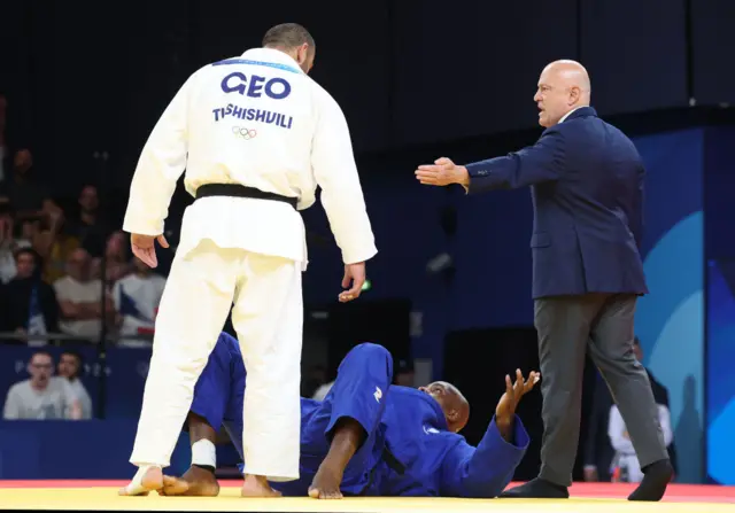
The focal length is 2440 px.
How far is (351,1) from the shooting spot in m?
18.3

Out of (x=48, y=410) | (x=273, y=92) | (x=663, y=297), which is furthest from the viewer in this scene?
(x=663, y=297)

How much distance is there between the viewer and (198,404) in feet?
22.1

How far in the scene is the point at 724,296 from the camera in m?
16.1

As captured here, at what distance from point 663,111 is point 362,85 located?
10.5ft

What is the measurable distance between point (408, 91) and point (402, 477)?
11.2 m

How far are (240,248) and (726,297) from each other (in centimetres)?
1008

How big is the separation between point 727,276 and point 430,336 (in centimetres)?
314

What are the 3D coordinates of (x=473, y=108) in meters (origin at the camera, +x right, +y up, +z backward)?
(0.76, 1.06, -17.44)

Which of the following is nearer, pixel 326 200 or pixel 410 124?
pixel 326 200

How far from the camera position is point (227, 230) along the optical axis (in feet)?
20.9

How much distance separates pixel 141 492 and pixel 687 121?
34.1ft

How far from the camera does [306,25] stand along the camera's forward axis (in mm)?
18422

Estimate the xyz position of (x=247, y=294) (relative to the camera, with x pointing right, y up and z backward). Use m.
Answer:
(-0.32, -0.10, -6.50)

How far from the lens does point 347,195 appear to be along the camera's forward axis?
664 cm

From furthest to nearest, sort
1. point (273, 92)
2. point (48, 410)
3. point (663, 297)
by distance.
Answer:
point (663, 297) > point (48, 410) > point (273, 92)

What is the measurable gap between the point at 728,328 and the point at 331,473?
10.2 m

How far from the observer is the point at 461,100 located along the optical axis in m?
17.6

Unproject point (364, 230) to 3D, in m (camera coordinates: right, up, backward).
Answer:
(-0.01, 0.07, -6.68)

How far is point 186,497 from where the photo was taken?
6172 mm

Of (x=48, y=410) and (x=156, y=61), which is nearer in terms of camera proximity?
(x=48, y=410)

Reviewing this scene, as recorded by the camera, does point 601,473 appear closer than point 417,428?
No

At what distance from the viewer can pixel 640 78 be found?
1577 cm
